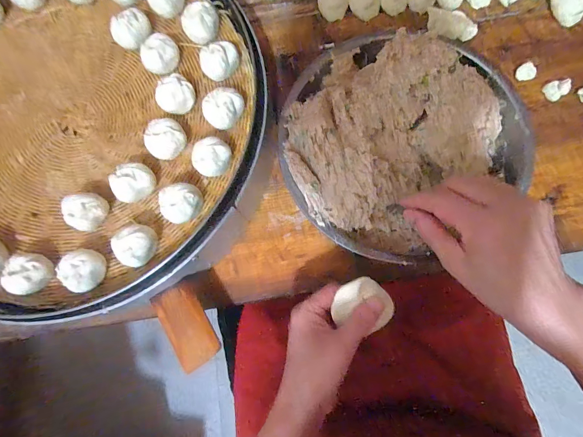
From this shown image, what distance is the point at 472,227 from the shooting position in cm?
25.4

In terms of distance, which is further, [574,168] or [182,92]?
[574,168]

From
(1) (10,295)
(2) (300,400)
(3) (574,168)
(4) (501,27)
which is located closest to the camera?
(2) (300,400)

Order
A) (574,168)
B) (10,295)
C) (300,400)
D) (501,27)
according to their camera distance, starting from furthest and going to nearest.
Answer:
(501,27) > (574,168) > (10,295) > (300,400)

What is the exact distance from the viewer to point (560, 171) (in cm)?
41.5

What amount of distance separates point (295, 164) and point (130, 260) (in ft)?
0.622

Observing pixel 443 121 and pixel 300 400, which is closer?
pixel 300 400

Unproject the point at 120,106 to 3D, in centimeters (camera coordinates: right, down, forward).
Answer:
(-20.5, -13.4, 39.7)

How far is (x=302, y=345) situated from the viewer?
1.039ft

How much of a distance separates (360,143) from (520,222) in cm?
14.8

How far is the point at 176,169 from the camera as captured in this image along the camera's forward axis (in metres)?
0.371

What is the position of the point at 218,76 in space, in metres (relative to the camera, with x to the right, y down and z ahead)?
(-0.082, -0.159, 0.373)

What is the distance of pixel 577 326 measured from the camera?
0.239 metres

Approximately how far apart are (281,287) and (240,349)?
175 mm

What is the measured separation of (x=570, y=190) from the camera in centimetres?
40.9

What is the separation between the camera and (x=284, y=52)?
1.549 ft

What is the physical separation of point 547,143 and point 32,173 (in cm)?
62.9

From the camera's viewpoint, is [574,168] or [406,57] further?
[574,168]

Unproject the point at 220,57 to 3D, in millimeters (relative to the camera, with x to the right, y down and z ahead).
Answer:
(-77, -176, 362)

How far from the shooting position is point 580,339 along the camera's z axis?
238 mm

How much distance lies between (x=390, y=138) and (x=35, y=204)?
15.64 inches

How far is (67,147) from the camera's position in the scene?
0.386 metres

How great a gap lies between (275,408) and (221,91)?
1.042ft
